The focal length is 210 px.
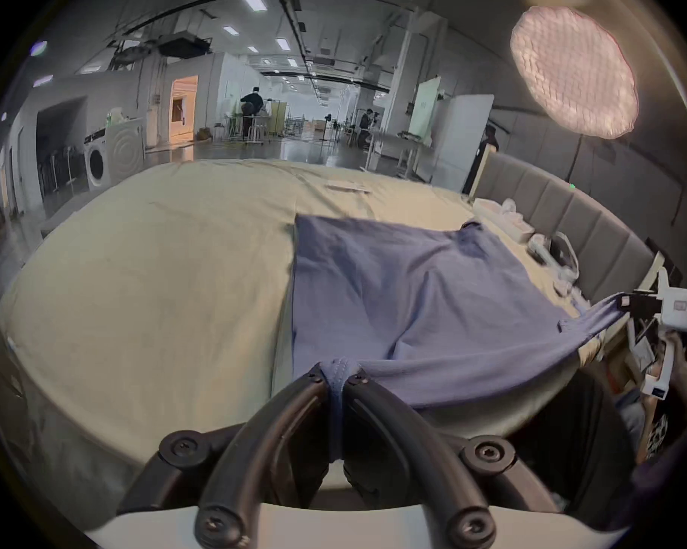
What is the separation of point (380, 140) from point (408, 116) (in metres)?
3.189

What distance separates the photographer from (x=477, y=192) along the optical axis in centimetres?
114.1

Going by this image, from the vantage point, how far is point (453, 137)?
8.786ft

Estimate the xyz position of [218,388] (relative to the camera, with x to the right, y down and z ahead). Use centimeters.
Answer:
(-11.7, 10.8, 16.1)

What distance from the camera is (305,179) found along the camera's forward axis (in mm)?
712

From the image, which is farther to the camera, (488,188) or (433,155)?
(433,155)

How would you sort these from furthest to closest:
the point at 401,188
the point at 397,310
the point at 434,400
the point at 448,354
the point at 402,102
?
the point at 402,102 > the point at 401,188 > the point at 397,310 > the point at 448,354 > the point at 434,400

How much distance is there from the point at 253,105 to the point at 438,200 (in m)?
6.199

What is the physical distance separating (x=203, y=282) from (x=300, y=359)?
177 mm

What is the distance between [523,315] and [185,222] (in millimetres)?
686

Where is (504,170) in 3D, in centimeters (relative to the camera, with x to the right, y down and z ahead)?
(91.2, -59.1, 89.3)

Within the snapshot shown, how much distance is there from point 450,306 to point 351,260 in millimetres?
172

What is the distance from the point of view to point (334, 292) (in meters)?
0.287

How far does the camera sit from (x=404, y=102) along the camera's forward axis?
4420 mm

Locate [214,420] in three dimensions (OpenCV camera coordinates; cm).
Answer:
(-11.4, 12.9, 13.7)

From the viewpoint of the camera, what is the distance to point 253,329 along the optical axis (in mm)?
222

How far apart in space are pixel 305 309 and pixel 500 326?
290 millimetres

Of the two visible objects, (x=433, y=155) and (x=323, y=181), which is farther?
(x=433, y=155)

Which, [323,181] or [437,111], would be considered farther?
[437,111]

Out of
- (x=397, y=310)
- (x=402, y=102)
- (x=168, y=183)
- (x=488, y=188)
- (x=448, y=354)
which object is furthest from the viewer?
(x=402, y=102)

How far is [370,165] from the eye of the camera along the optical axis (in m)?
3.575

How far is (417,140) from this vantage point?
2969 mm

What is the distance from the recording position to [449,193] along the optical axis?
1.072 metres
